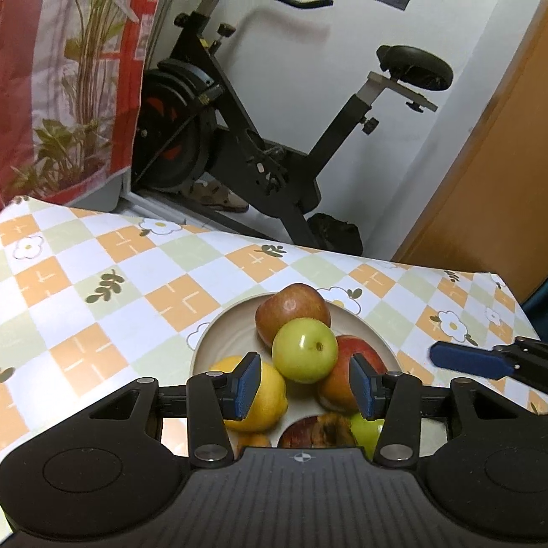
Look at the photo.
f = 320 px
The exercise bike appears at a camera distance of 91.7cm.
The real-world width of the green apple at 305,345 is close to 4.6cm.
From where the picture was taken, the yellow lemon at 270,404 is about 19.8cm away.
